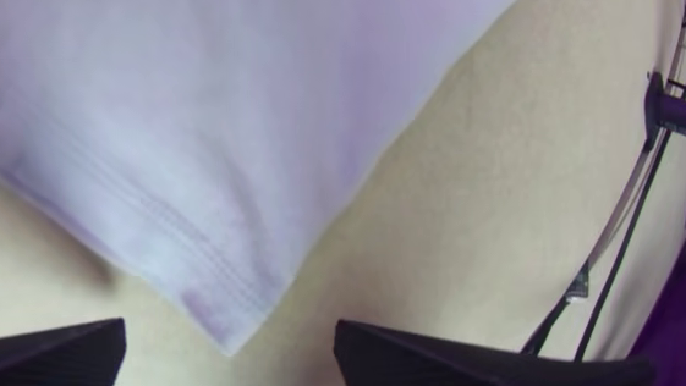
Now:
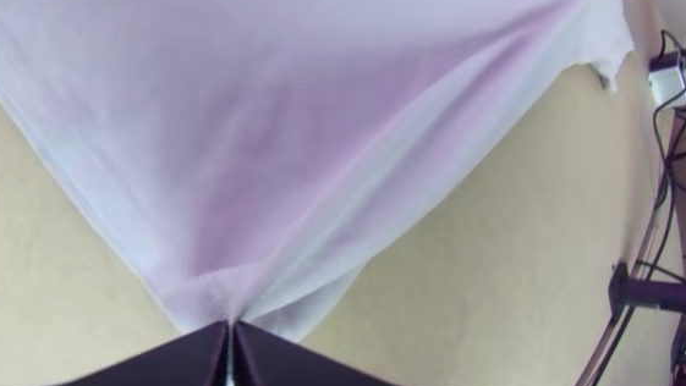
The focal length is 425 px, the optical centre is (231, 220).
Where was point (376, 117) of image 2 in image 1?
out of view
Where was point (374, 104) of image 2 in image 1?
out of view
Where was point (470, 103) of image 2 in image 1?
out of view
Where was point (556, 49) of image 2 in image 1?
out of view
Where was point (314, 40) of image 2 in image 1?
out of view
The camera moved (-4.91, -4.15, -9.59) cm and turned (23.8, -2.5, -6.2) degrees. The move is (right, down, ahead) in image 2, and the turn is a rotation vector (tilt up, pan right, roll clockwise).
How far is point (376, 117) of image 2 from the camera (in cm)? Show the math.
Same point in image 1: out of view, so can't triangulate
Estimated depth ~ 21.4 cm
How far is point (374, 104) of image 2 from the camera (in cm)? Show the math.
Same point in image 1: out of view, so can't triangulate
Estimated depth ~ 21.4 cm
